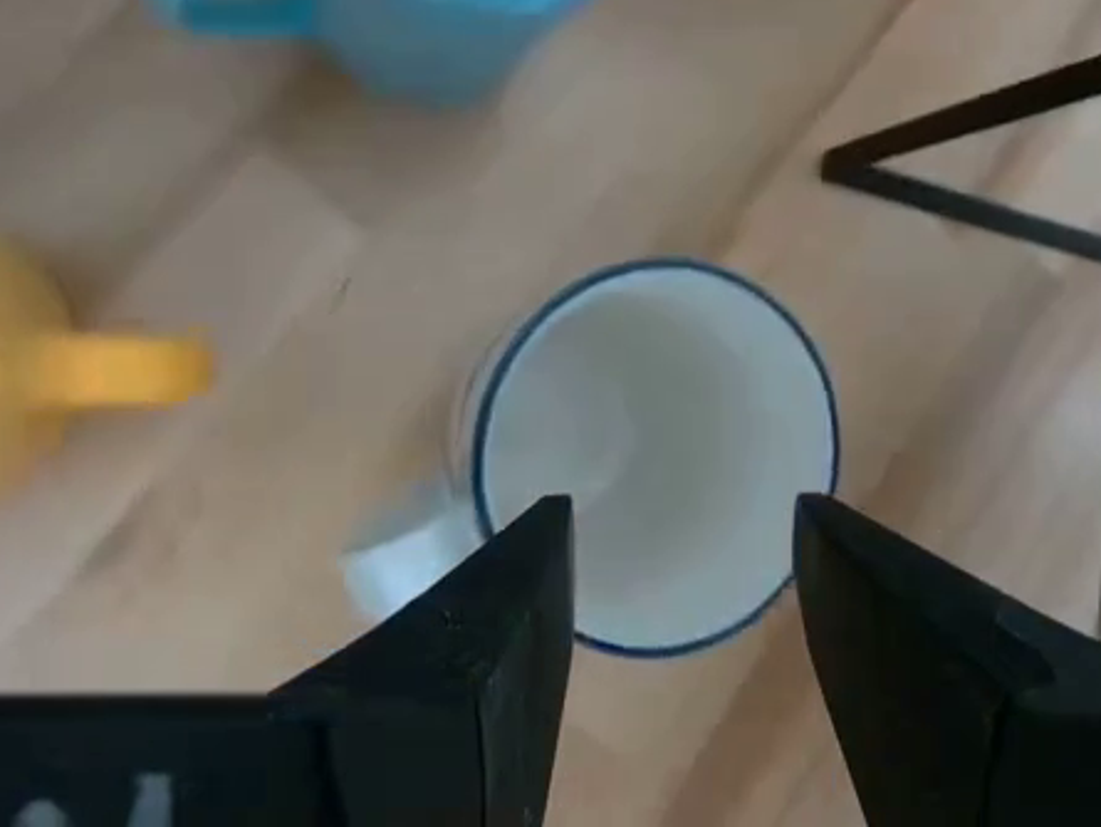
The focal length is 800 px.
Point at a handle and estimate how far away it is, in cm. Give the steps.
Position in the image: (97, 370)
Edge pixels: (119, 337), (119, 404)
Span in the image = 404 - 337 = 67 px
Real span ~ 1.3 cm
Depth = focal length * real span / span in the image = 800 * 1.3 / 67 = 15.5 cm
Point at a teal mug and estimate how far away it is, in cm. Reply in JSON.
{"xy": [429, 8], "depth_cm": 17.1}
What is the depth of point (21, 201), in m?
0.219
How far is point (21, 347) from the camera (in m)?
0.145
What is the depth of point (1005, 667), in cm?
6.2
